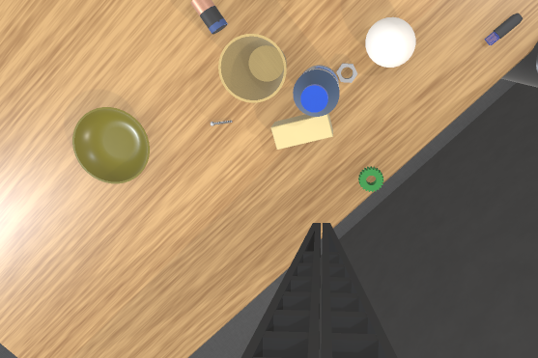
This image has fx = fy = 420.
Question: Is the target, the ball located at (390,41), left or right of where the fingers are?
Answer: right

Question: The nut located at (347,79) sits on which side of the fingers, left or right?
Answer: right

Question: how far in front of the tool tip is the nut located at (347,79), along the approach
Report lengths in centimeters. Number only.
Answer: 42.3

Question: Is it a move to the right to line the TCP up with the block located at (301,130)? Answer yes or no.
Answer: no

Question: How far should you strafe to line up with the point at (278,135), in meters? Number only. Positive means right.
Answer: -0.061

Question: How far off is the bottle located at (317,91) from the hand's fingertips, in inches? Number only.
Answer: 11.6

